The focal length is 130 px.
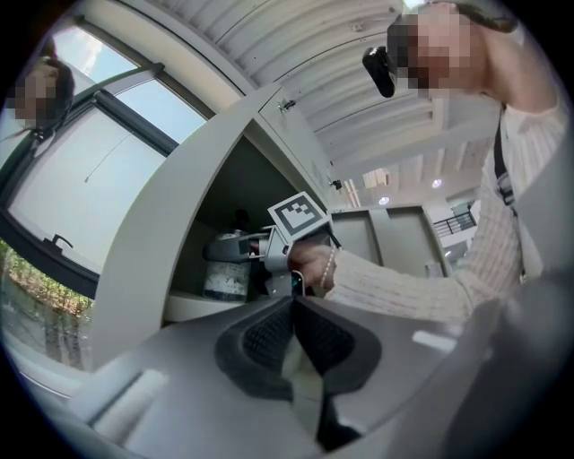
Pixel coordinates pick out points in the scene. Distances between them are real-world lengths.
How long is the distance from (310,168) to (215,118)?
230 mm

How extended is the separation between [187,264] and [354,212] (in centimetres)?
49.8

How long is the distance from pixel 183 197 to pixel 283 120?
0.280 metres

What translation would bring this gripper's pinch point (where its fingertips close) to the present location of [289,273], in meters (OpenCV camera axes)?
(-0.007, 0.005, 0.063)

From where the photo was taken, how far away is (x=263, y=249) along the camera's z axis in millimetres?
181

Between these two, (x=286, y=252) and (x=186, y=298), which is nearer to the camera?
(x=186, y=298)

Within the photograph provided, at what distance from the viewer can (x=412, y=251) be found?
0.224 meters

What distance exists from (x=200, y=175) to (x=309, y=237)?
0.158 m

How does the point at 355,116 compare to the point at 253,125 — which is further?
the point at 355,116

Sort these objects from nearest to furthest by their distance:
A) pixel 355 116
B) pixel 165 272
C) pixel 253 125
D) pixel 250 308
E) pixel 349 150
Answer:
pixel 165 272, pixel 250 308, pixel 253 125, pixel 355 116, pixel 349 150

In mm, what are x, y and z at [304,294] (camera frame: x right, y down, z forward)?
(22, 88, 173)

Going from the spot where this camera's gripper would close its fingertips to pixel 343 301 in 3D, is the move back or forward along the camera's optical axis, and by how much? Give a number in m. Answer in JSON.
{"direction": "forward", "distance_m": 0.030}

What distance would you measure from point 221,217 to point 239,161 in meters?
0.225

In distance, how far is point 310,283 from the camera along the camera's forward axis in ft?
0.580

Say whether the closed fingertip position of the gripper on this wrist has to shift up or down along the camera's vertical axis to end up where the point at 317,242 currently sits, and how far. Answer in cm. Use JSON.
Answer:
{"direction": "up", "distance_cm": 3.4}

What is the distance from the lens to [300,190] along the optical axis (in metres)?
0.256

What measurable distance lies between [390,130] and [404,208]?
5.835 ft

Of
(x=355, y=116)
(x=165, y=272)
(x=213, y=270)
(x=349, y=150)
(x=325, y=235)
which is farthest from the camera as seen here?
(x=349, y=150)

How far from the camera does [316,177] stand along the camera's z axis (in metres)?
0.308

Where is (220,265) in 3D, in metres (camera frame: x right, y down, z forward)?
(-0.098, 0.052, 0.179)

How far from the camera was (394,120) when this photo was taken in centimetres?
108.1

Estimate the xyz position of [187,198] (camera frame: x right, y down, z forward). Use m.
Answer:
(-0.057, -0.018, 0.065)

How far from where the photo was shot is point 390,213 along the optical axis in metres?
0.275

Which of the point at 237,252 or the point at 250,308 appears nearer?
the point at 250,308

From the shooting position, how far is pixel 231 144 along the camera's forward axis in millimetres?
103

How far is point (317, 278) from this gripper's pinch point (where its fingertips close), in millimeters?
70

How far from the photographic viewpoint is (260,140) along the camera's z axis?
0.170m
